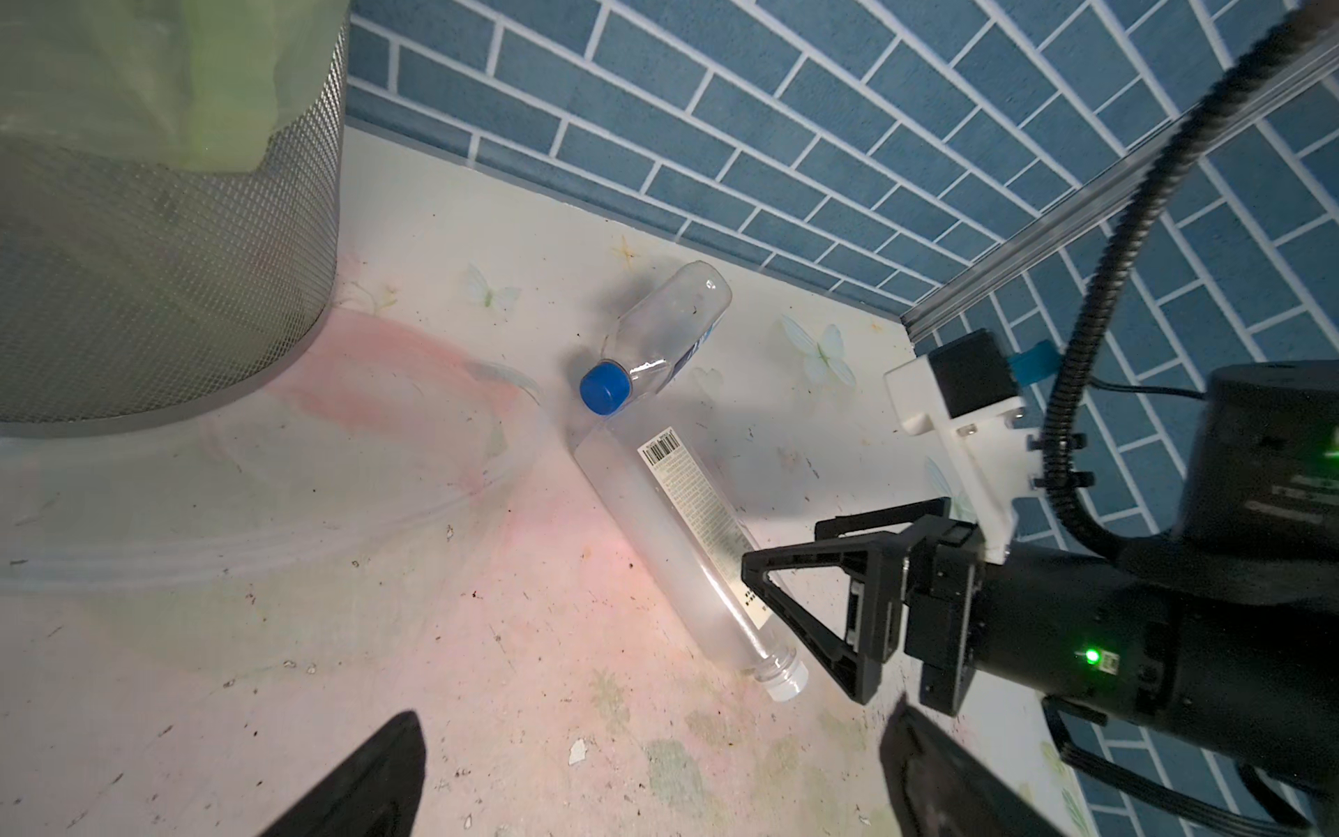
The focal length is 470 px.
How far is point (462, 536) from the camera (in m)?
0.275
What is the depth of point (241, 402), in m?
0.246
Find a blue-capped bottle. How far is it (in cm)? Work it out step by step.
Position in the image: (662, 329)
Endpoints: (625, 313), (682, 366)
Size in the image = √((682 - 625)² + (366 - 313)²) = 78 px
True size ≈ 5.5 cm
Distance = focal length × true size / size in the image = 470 × 5.5 / 78 = 33.1 cm
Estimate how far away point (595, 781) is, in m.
0.263
